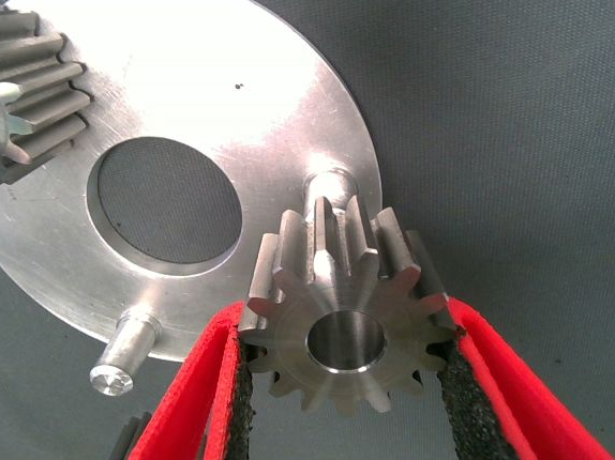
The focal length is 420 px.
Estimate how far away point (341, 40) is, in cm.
10.8
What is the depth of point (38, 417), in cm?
20.0
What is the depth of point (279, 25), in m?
0.10
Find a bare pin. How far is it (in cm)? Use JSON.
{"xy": [129, 353], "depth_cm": 13.8}
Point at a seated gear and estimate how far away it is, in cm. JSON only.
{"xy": [13, 86], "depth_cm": 8.5}
